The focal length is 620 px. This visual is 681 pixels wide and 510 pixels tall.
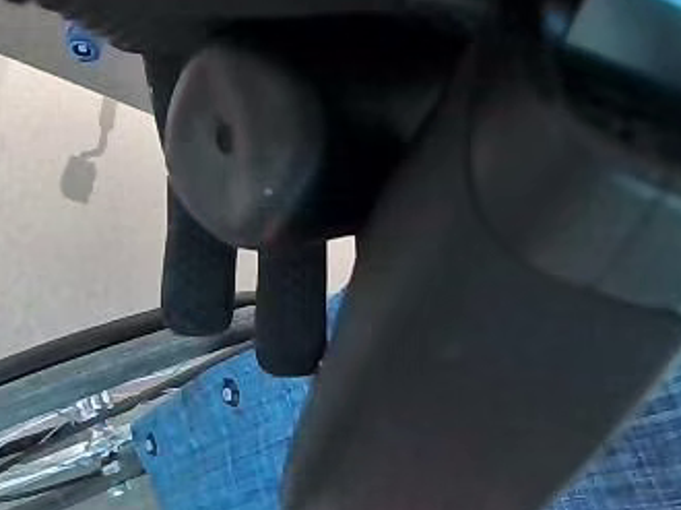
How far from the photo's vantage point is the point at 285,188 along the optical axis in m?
0.070

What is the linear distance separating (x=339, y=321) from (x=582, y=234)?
1.13 inches

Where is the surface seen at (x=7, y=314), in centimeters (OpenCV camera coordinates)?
(-37.1, 6.7, 69.9)

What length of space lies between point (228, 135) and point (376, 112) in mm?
17

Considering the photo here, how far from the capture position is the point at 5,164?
77.8 centimetres

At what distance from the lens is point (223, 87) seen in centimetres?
7.1

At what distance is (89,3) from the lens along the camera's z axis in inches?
2.29

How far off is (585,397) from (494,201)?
2.1 cm

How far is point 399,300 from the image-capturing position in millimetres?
57

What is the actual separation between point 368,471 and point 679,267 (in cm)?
3.6

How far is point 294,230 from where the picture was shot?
0.075 m

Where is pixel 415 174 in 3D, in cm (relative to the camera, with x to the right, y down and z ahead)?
(0.7, -0.7, 5.8)

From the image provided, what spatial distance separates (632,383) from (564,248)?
16 millimetres

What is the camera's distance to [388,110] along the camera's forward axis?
0.227 ft

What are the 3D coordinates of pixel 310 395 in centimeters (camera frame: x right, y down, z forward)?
(-0.3, 1.7, 7.4)

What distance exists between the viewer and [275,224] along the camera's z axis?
7.4cm

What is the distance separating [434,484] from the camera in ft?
0.210
